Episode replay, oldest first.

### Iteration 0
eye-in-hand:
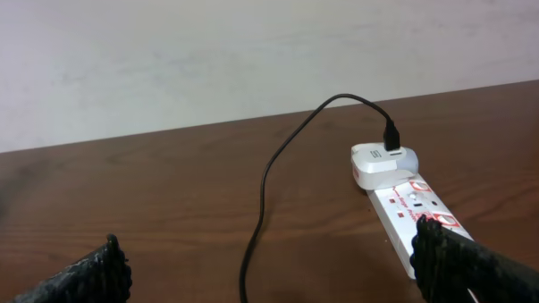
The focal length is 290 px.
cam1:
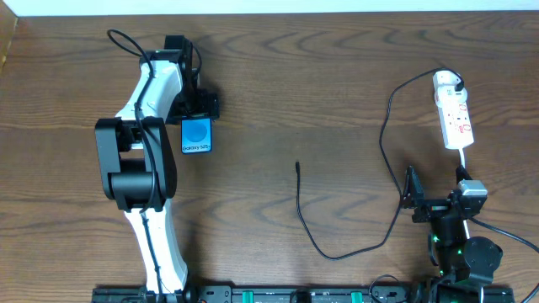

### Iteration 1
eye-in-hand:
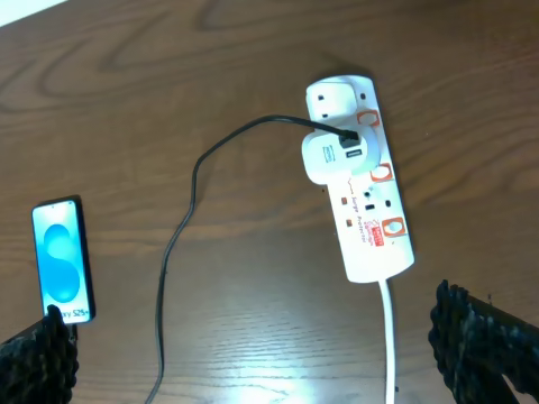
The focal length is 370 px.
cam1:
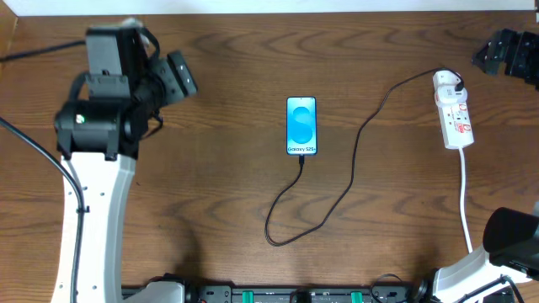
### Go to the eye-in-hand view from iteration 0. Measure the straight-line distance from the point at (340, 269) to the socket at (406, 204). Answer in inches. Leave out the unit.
3.8

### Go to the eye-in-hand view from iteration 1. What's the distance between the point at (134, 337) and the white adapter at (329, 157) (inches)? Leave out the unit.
12.5

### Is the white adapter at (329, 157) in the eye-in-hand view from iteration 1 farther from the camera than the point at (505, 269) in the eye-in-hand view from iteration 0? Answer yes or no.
Yes.

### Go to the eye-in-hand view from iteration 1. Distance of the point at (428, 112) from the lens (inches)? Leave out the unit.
15.0

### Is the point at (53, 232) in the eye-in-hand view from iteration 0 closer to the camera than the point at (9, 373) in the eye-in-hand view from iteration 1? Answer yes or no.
No.

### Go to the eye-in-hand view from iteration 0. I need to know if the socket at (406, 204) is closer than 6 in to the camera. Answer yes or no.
No.

